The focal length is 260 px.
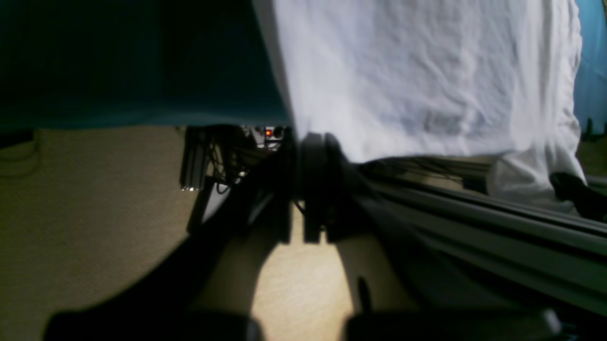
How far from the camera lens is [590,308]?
20.1 centimetres

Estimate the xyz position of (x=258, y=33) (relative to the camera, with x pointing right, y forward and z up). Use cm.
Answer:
(-2.8, 14.6, 8.0)

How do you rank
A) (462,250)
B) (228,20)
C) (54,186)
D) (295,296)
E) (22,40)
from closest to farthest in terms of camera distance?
(22,40)
(228,20)
(462,250)
(54,186)
(295,296)

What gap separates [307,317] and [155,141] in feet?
3.15

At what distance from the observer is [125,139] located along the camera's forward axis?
744mm

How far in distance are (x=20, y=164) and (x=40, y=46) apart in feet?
2.71

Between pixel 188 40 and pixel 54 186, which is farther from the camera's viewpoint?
pixel 54 186

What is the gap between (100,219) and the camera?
734mm

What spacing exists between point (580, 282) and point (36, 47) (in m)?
0.38

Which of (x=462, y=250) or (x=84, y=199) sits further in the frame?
(x=84, y=199)

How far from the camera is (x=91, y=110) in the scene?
0.12 metres

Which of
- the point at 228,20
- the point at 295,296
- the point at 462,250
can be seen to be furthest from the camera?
the point at 295,296

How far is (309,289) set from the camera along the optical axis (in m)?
1.15

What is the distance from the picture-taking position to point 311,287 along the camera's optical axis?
3.802ft

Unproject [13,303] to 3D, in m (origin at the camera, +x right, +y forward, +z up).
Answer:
(-0.776, 0.655, -0.344)

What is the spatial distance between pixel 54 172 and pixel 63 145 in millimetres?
75

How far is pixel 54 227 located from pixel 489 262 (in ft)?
3.17

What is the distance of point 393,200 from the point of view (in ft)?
1.07

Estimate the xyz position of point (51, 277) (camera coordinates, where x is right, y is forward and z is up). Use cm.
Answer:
(-70.4, 69.3, -28.6)

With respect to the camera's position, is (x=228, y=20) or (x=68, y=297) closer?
(x=228, y=20)

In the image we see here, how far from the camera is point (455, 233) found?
0.896 feet

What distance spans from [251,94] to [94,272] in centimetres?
90.1

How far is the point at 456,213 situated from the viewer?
0.28 metres
